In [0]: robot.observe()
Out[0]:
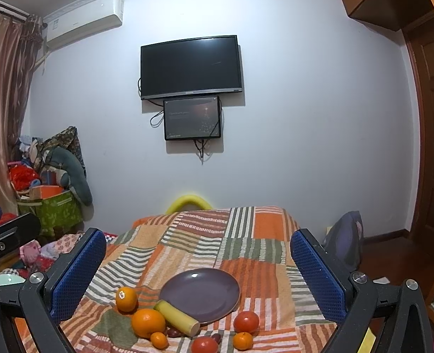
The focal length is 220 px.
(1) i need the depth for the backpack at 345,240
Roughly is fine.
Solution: Its depth is about 1.3 m.
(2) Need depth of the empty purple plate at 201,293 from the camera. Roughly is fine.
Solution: Roughly 0.5 m.
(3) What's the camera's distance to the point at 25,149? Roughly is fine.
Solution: The depth is 1.4 m.
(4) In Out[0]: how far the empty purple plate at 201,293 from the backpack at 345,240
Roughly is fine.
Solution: Roughly 1.3 m.
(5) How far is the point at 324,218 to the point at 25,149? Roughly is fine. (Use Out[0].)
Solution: It's about 2.6 m.
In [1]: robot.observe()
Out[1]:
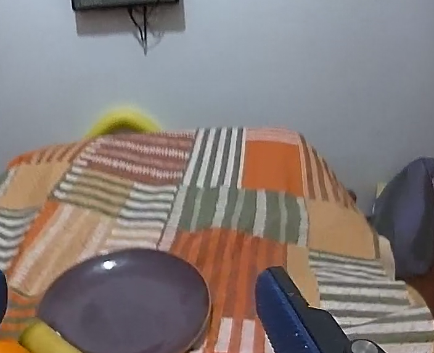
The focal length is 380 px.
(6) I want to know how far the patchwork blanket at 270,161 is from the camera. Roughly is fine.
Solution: Roughly 0.7 m.
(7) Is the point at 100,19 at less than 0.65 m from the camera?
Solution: no
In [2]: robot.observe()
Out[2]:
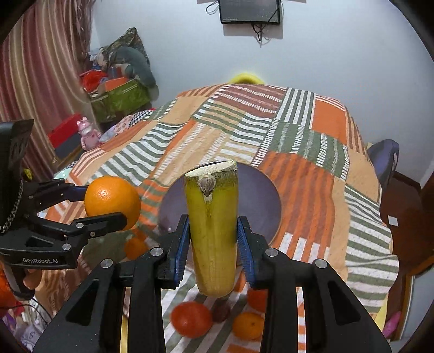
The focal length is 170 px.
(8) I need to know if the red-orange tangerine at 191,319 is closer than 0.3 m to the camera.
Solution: yes
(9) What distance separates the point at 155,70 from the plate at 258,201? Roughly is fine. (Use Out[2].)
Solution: Best guess: 1.6 m.
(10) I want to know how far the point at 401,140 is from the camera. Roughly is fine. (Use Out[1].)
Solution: 1.5 m.
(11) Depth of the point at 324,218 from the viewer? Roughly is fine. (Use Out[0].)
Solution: It's about 1.6 m away.
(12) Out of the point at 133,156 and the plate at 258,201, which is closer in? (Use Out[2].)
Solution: I'd say the plate at 258,201.
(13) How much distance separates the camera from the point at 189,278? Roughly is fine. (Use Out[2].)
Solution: Roughly 0.2 m from the viewpoint.
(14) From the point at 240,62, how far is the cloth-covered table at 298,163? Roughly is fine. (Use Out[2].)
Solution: Approximately 1.1 m.
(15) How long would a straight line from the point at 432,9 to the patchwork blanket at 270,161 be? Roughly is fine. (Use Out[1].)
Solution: I get 1.2 m.
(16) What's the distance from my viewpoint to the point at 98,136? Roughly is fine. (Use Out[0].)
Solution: Approximately 1.6 m.
